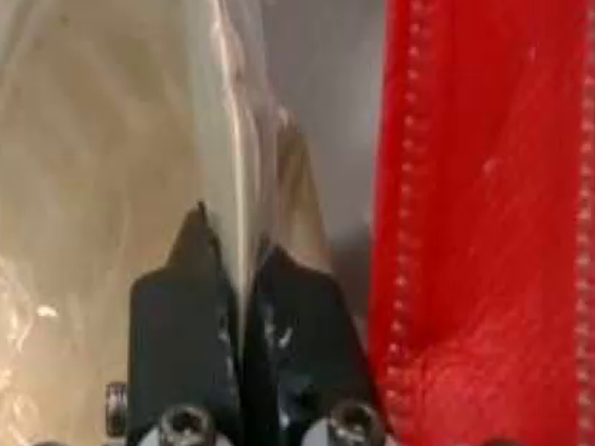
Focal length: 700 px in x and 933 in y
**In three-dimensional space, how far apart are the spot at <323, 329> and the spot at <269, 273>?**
About 1.6 centimeters

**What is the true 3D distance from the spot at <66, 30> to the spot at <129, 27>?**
About 2.7 centimeters

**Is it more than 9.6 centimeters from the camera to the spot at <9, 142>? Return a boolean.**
True

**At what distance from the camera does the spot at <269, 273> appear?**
About 12.9 centimeters

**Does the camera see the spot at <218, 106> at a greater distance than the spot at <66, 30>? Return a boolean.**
False

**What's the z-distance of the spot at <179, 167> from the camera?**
About 19.2 centimeters

